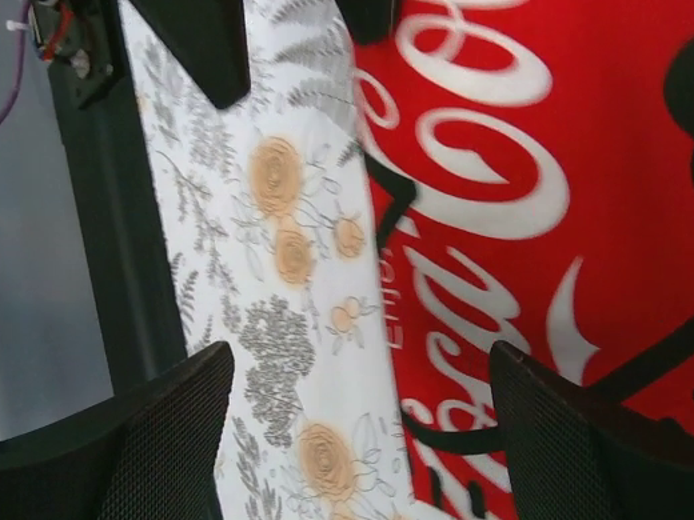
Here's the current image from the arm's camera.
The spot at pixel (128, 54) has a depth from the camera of 35.3 cm.
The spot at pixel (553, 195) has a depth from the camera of 12.9 cm.
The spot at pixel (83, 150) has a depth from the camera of 41.2 cm.
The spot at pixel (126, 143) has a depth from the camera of 36.7 cm.
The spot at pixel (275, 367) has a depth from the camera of 28.2 cm.
